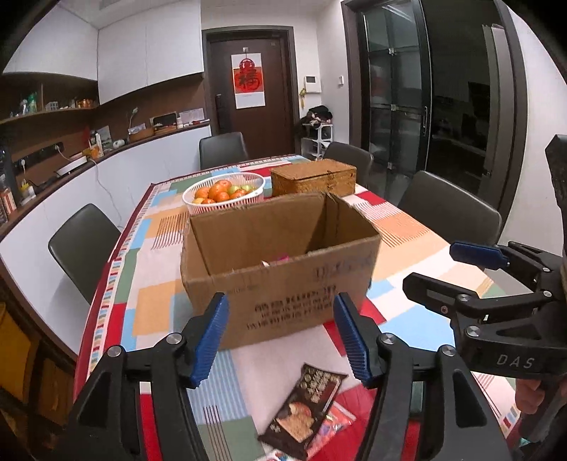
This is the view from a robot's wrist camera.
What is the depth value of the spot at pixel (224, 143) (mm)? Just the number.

1592

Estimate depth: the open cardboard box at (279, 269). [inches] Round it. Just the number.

9

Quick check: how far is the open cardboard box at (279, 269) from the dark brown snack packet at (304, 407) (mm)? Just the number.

166

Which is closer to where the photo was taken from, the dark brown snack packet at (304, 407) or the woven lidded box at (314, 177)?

dark brown snack packet

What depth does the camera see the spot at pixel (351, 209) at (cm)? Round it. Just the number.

30

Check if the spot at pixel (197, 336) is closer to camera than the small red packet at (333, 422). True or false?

True.

